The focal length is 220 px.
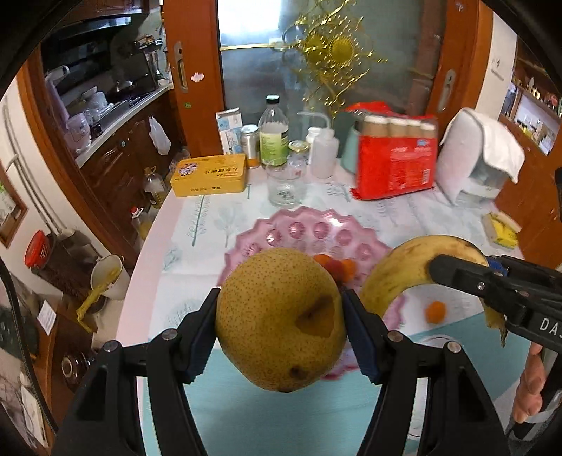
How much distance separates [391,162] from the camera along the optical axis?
0.422 meters

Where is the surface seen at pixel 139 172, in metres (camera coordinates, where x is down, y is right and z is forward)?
(-0.468, -1.002, 1.264)

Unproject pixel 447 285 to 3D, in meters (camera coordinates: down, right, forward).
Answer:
(0.029, 0.102, 0.100)

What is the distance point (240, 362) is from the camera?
81 millimetres

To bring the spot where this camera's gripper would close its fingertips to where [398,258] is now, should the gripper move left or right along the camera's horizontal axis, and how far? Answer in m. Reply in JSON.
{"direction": "right", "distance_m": 0.086}

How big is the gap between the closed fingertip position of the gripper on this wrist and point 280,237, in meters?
0.246

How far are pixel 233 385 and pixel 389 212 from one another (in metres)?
0.484

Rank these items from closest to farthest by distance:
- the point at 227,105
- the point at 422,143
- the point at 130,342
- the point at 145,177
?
1. the point at 130,342
2. the point at 422,143
3. the point at 227,105
4. the point at 145,177

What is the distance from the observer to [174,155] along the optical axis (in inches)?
65.92

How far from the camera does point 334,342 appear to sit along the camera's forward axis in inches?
3.47

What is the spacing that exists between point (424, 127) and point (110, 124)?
1575 mm

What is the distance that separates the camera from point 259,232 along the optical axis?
35.8 cm

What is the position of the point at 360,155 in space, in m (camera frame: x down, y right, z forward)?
(-0.182, 0.178, 0.431)

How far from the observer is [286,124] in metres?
0.469

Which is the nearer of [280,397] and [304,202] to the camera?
[280,397]

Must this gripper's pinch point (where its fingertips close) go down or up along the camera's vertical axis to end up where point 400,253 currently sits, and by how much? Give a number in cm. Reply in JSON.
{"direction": "up", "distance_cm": 2.3}

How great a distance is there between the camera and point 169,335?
0.071 m

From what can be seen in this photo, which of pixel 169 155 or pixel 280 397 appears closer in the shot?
pixel 280 397

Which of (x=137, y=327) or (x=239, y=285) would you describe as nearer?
(x=239, y=285)

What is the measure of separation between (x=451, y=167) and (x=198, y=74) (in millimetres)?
744

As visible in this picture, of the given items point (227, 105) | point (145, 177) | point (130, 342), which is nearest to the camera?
point (130, 342)

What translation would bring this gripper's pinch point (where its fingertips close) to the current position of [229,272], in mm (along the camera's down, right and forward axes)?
(17, -74, 179)

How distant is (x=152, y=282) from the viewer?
0.356 meters

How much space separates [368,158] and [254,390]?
0.483 meters

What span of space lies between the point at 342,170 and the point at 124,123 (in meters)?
1.379

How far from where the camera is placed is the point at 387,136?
1.301 feet

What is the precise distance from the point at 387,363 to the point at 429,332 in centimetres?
35.5
